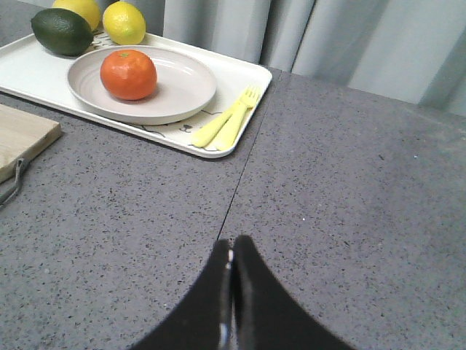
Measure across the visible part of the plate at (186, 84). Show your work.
Physical span ≈ 19.5 cm
Opposite edges: (68, 84), (215, 84)
Span in the image = 215 − 68 = 147 px
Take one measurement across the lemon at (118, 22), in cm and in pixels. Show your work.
Physical span ≈ 6.6 cm
Opposite edges: (103, 22), (145, 22)
Span in the image = 145 − 103 = 42 px
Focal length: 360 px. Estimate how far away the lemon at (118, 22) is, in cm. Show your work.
Distance from the camera = focal length × physical span ÷ span in the image = 360 × 6.6 ÷ 42 = 56.6 cm
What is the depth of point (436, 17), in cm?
54.7
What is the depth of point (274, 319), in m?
0.069
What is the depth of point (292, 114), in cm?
53.2
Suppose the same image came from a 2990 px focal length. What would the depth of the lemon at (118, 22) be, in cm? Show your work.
Distance from the camera = focal length × physical span ÷ span in the image = 2990 × 6.6 ÷ 42 = 469.9 cm
